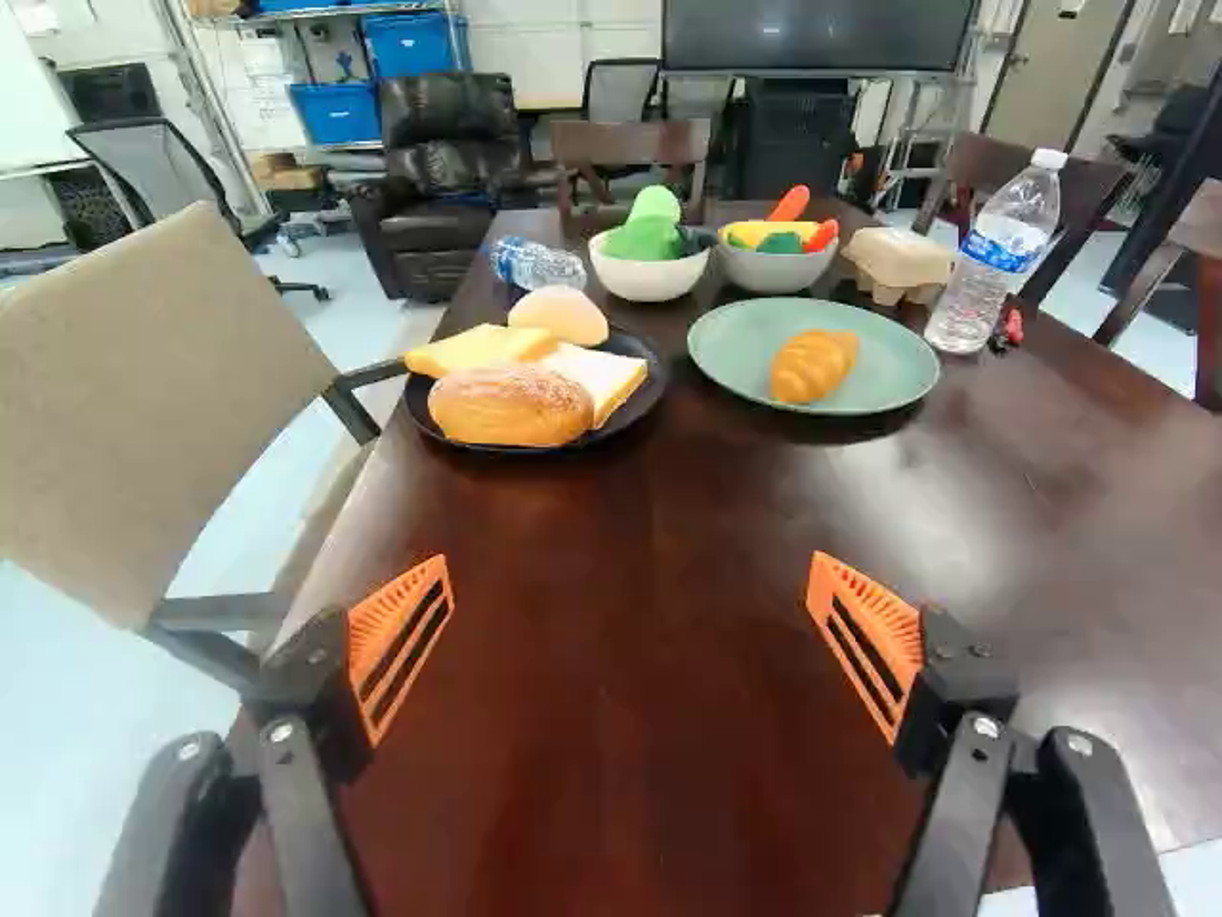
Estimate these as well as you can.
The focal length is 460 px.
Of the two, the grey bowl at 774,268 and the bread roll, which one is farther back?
The grey bowl, it's more distant.

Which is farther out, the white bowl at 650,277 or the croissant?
The white bowl lies farther out.

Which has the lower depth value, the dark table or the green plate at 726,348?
the dark table

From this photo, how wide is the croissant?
Looks like 75mm.

